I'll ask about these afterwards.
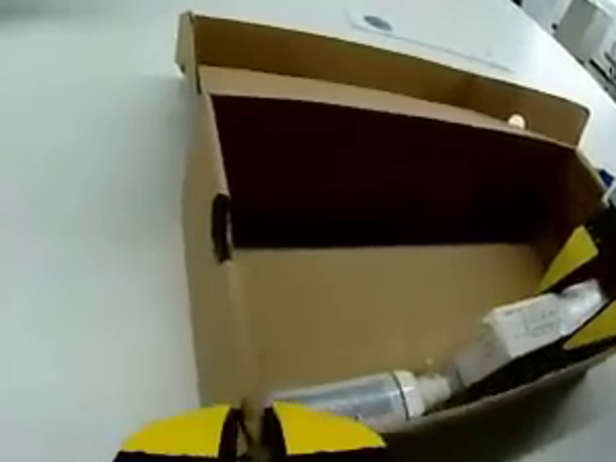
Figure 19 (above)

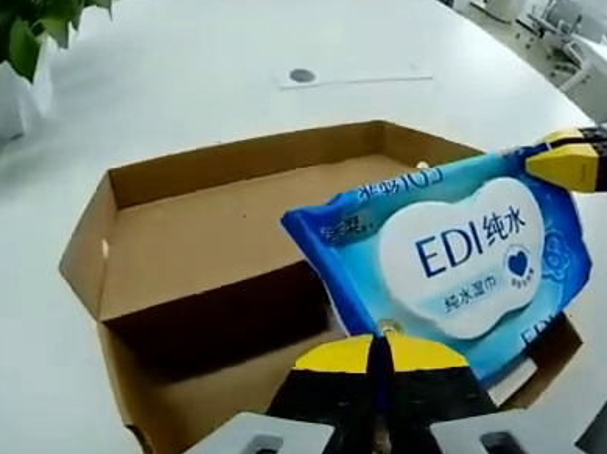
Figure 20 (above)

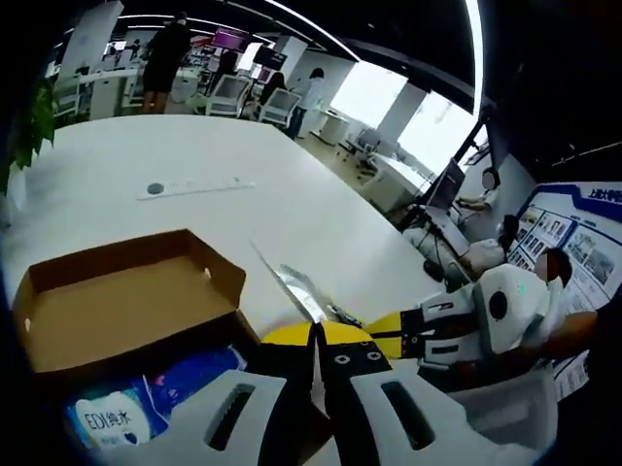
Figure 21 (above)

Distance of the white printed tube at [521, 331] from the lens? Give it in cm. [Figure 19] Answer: 20.1 cm
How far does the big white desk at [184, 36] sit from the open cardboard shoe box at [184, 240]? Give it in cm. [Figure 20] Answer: 49.5 cm
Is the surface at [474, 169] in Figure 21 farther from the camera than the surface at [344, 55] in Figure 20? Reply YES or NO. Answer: YES
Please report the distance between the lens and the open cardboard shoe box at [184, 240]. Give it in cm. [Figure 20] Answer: 23.6 cm
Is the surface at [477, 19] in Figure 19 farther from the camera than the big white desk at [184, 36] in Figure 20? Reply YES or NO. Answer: YES
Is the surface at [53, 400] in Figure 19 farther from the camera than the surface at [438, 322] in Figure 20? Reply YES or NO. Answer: YES
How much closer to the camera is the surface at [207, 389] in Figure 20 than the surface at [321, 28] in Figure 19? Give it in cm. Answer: 25.7 cm
